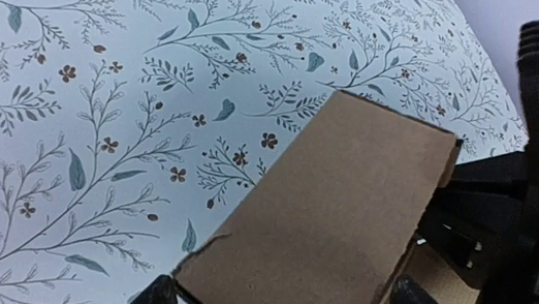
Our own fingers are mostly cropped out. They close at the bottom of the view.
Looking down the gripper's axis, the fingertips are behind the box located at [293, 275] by 1.2 cm.
